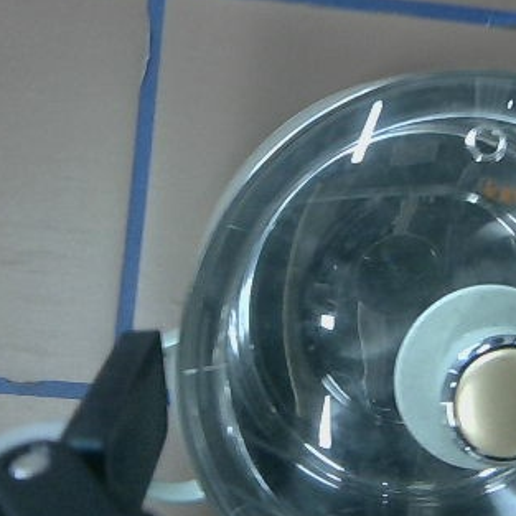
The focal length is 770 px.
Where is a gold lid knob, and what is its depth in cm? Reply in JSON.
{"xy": [510, 398], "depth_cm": 26.2}
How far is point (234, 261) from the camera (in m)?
0.32
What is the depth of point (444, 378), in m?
0.27
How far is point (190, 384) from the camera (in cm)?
31.6
